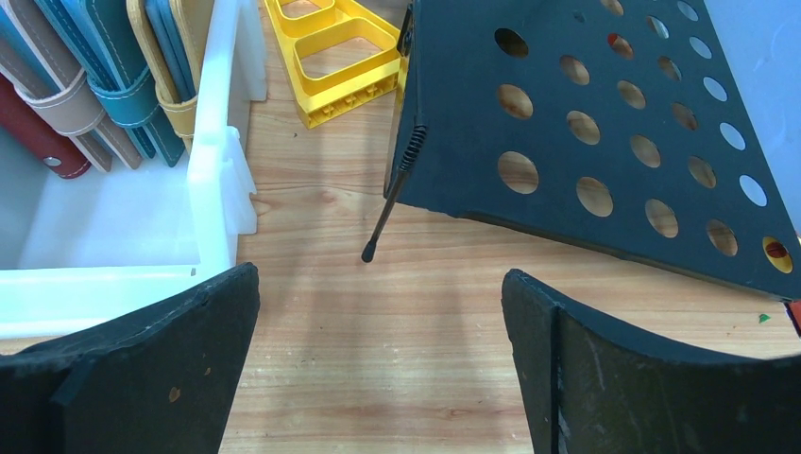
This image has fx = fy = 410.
### In this image, how far are the gripper's fingertips from the card holder at pixel column 42, row 70 (mm)? Answer in JSON.
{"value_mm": 152}

